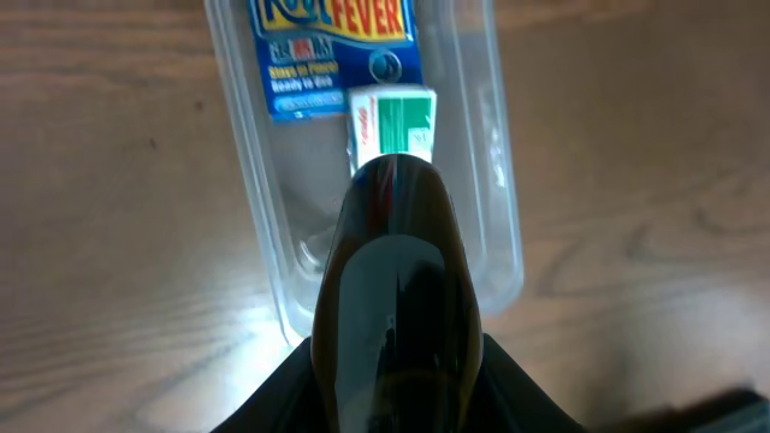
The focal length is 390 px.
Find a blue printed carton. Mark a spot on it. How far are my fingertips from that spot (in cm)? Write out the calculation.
Where the fingertips would meet: at (385, 355), depth ≈ 9.5 cm
Blue printed carton: at (331, 54), depth ≈ 23.8 cm
Ahead = object depth - fingertip depth = 23.8 - 9.5 = 14.3 cm
Right of the fingertips ≈ -3.4 cm
Down from the fingertips ≈ -13.3 cm
Total distance = sqrt(ahead^2 + right^2 + down^2) = sqrt(14.3^2 + (-3.4)^2 + (-13.3)^2) = 19.8 cm
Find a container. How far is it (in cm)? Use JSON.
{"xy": [289, 229], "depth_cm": 27.8}
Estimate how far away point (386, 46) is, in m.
0.247
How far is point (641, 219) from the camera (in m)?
0.346
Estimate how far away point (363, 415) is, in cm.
6.3
